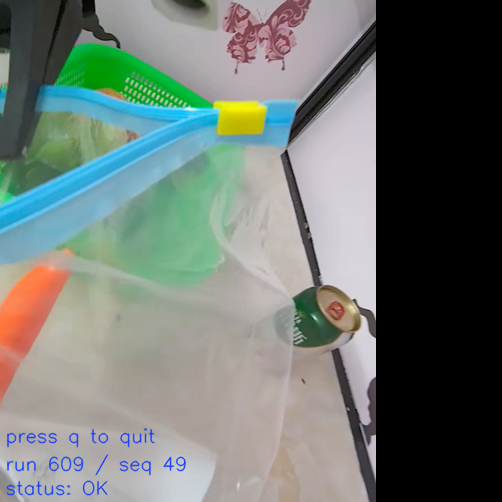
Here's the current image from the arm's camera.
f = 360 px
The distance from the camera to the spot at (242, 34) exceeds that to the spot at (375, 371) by 8 in.
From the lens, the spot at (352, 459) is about 17 in away.
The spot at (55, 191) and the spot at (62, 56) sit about 5 in from each other.
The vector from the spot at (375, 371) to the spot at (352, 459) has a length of 5 in.
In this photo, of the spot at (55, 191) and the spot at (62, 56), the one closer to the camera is the spot at (55, 191).
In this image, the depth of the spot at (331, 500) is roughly 15 in.
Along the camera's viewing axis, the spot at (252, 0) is 27 in out.
